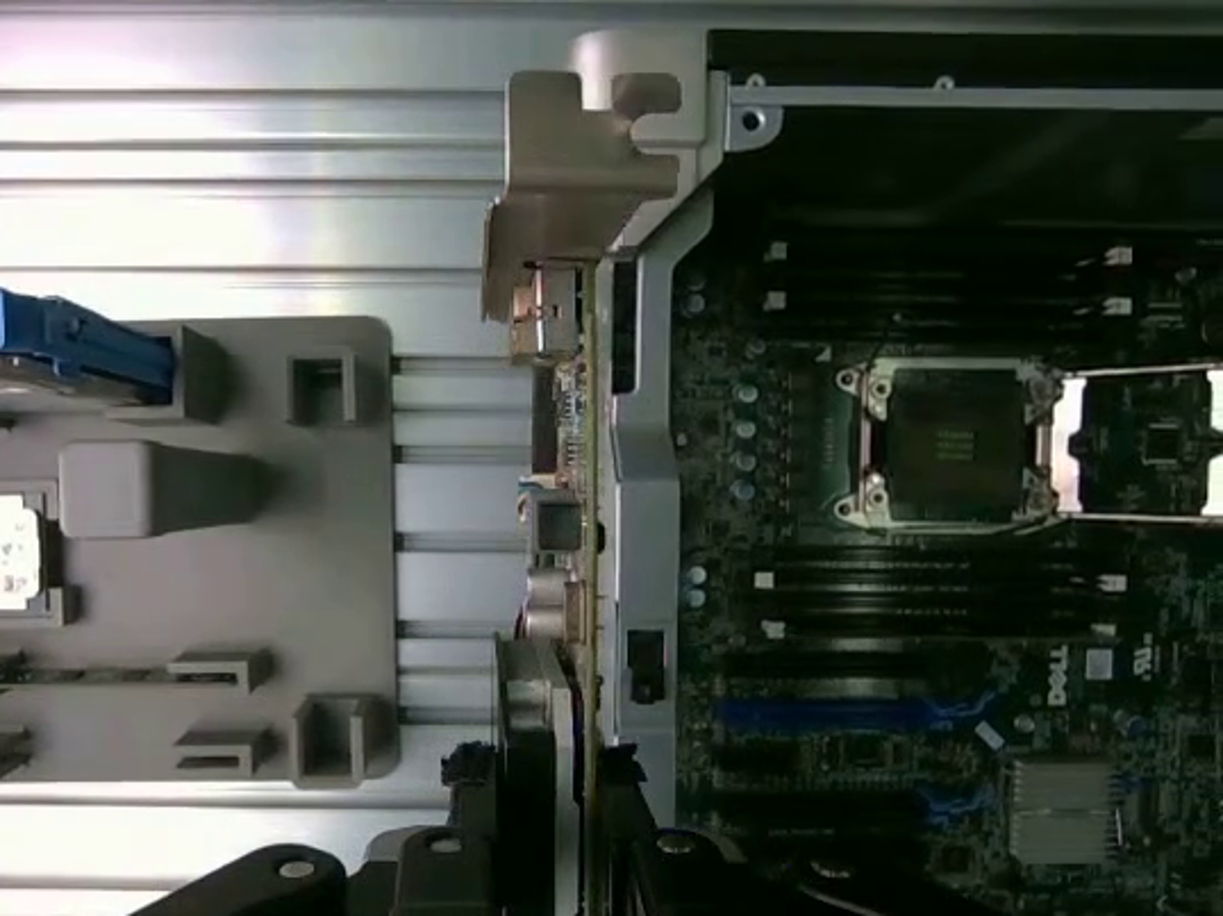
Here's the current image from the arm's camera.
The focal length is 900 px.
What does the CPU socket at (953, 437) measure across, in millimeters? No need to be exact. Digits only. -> 84
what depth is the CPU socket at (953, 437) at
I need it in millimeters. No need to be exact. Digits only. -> 385
